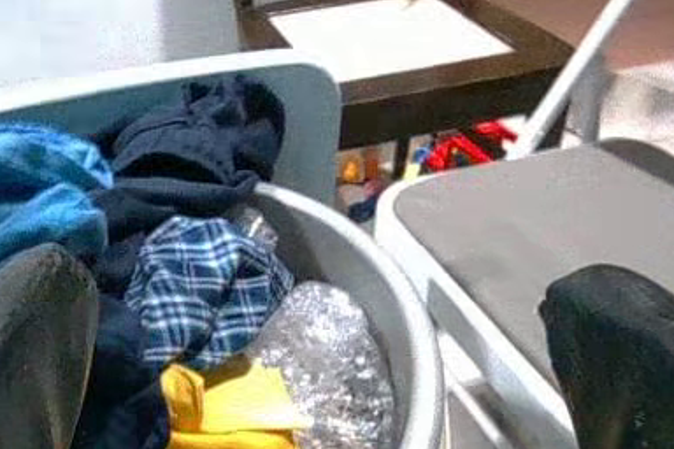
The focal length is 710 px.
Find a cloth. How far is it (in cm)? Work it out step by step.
Location: (204, 290)
Opposite edges: (139, 253), (252, 339)
Apparent size = √((252 − 139)² + (339 − 253)²) = 142 px
Actual size ≈ 7.0 cm
Distance from the camera = focal length × actual size ÷ apparent size = 710 × 7.0 ÷ 142 = 35.0 cm
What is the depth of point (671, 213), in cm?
76.0
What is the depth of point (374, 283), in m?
0.42
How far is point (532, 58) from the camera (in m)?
0.97
